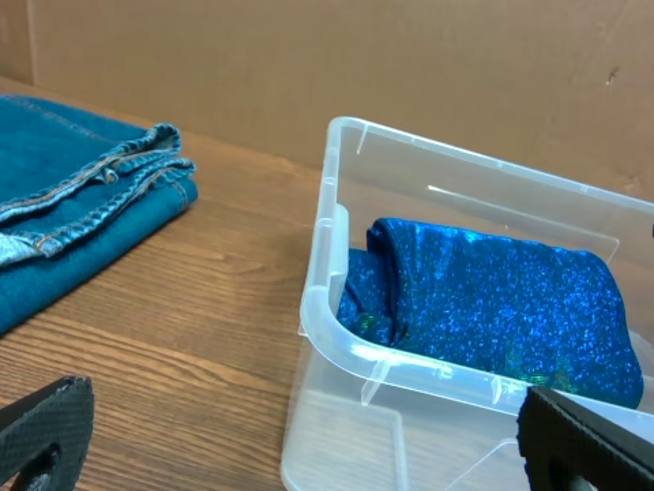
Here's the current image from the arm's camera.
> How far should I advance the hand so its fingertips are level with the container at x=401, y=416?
5.9 cm
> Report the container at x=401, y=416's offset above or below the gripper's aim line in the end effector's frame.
down by 6.7 cm
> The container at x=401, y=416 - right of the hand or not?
yes
